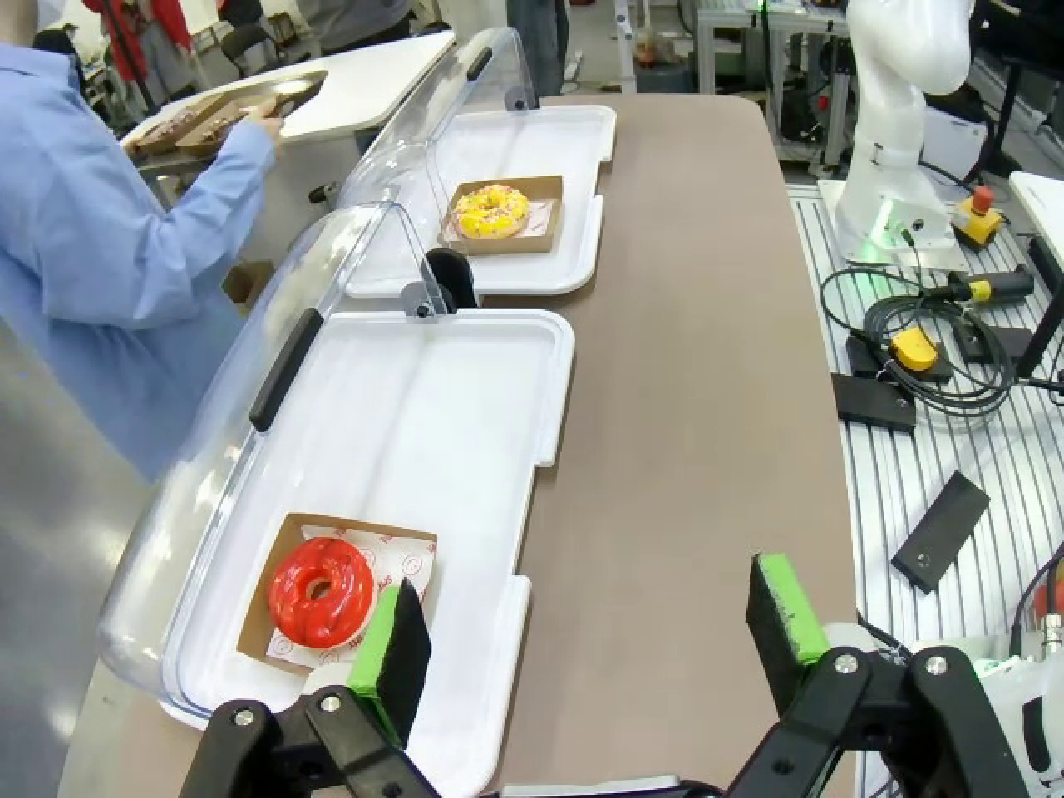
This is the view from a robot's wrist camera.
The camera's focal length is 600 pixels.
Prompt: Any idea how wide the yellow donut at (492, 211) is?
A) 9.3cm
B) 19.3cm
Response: A

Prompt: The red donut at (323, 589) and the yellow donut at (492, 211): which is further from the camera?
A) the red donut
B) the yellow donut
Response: B

